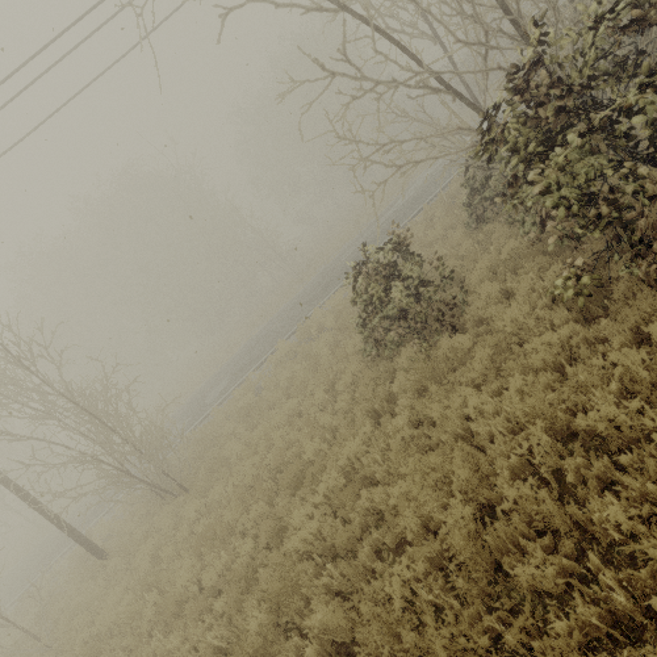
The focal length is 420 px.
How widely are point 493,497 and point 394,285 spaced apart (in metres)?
4.91

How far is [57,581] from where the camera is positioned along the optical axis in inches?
635

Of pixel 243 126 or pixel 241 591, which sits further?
pixel 243 126

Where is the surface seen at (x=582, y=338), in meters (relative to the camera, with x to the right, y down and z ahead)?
(3.58, 0.13, 6.25)

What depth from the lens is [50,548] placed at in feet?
68.9

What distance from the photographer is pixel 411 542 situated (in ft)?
18.7

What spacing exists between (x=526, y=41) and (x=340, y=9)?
10.5 feet

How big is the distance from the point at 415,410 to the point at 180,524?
24.0ft

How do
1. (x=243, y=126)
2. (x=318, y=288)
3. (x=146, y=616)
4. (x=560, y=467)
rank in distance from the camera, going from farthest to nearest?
1. (x=243, y=126)
2. (x=318, y=288)
3. (x=146, y=616)
4. (x=560, y=467)

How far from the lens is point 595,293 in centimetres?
663

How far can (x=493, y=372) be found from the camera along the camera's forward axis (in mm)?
7161

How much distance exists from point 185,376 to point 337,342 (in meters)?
23.1

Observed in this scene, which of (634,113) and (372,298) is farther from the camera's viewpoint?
(372,298)

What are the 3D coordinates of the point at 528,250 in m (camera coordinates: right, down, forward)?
(4.21, -1.67, 9.19)

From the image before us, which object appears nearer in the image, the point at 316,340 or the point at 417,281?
the point at 417,281

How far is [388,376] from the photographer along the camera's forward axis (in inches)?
378

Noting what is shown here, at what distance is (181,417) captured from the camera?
22.1 meters

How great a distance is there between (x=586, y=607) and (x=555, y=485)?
1480 millimetres

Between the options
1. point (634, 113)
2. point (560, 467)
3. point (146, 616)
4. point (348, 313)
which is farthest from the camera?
point (348, 313)
